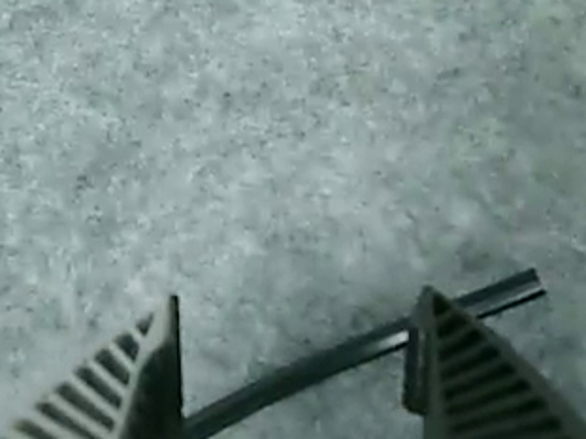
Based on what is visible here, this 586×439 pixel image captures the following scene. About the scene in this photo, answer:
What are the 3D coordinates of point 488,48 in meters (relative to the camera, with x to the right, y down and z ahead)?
(0.044, -0.038, 0.190)

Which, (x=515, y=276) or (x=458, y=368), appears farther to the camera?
(x=515, y=276)

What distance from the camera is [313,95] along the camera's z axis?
0.186m

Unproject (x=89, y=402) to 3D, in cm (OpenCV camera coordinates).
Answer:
(-2.4, 2.2, 10.1)

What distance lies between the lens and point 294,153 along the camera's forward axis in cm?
18.3

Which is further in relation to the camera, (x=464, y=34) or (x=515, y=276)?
(x=464, y=34)

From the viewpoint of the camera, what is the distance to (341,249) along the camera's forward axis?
0.580 ft

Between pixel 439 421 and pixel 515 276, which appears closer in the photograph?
pixel 439 421

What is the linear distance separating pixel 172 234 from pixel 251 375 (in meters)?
0.034

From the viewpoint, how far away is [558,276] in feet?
0.575

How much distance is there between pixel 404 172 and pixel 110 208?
0.063m

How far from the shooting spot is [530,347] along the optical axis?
172 millimetres

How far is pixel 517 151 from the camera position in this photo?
0.600 feet

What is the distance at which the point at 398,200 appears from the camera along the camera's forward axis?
18.0 centimetres

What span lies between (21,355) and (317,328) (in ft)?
0.195

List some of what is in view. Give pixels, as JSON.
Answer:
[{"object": "black cord", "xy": [294, 383]}]

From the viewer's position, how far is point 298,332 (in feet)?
0.564

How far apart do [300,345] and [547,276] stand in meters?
0.052
